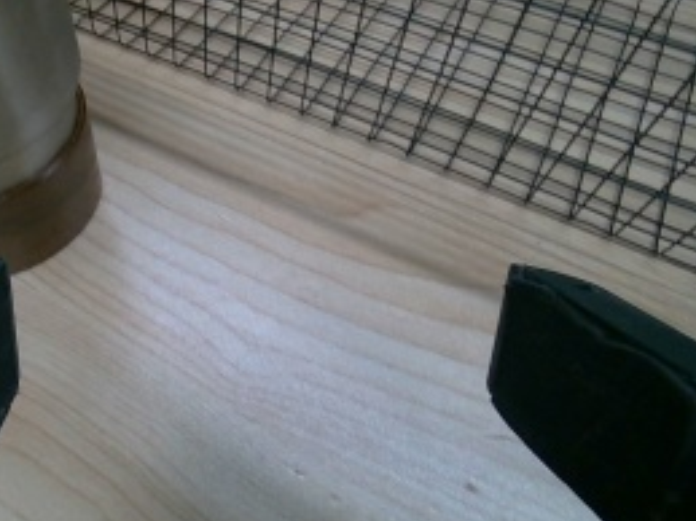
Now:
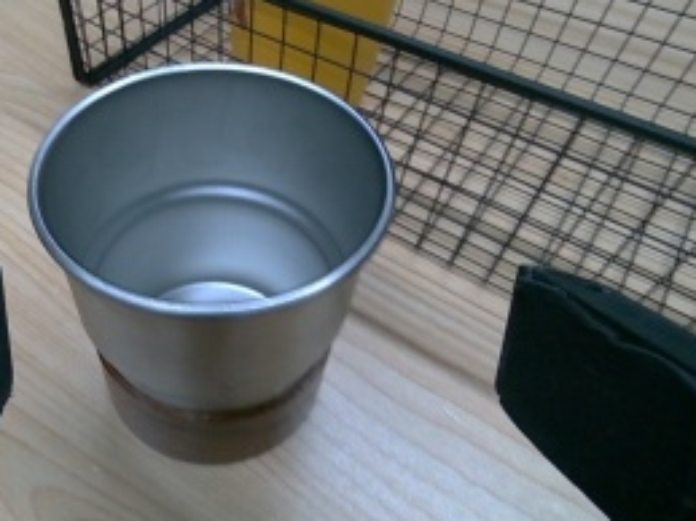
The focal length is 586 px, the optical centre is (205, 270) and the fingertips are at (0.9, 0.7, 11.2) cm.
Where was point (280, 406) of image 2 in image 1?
[40, 186]
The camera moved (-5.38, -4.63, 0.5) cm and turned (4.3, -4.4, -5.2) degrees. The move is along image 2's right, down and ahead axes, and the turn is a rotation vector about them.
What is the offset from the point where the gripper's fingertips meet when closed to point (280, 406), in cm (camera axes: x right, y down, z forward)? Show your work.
In image 1: (40, 186)
Lens distortion: small
Corrected for the turn = (40, 186) rotated by (-4.3, 4.4, 5.2) degrees = (95, 219)
Parallax in y = 219 - 406 = -187 px
Pixels from centre = 219 - 270 = -51 px
Depth = (focal length · move down - pixels from centre · move ahead) / parallax = (586 · (-4.63) - (-51) · 0.5) / (-187) = (-2713.18 - (-25.5)) / (-187) = -2687.68 / (-187) = 14.4 cm
Right of the camera = (x - centre x) · depth / focal length = (280 - 205) · 14.4 / 586 = 1.8 cm
Down from the camera = (y - centre y) · depth / focal length = (406 - 270) · 14.4 / 586 = 3.3 cm
From the fingertips = (right, down, depth) - fingertips = (1.8, 3.3, 14.4) - (0.9, 0.7, 11.2) = (0.9, 2.6, 3.2) cm
Is that point where the fingertips would close? no
